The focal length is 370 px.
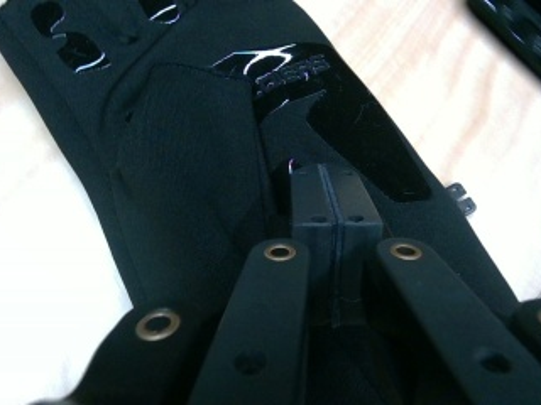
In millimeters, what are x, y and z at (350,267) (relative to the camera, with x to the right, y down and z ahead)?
(19, 15, 85)

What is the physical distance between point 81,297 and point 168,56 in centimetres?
8.0

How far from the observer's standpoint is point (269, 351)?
0.05 meters

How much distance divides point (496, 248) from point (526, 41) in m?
0.10

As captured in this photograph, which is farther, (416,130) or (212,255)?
(416,130)

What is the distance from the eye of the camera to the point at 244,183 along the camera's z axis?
0.347ft

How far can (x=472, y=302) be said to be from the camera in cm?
5.9

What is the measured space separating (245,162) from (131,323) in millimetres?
59

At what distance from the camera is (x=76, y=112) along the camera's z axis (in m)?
0.11

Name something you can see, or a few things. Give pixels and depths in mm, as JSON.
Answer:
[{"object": "black glove", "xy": [193, 142], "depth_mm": 109}]

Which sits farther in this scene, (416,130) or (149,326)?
(416,130)

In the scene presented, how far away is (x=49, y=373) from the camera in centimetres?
9.8

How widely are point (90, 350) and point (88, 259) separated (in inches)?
0.99

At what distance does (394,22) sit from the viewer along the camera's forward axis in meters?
0.15

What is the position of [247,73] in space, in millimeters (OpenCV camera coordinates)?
(-7, -43, 123)

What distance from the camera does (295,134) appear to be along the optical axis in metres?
0.12

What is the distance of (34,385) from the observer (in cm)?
9.7

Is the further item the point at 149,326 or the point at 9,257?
the point at 9,257
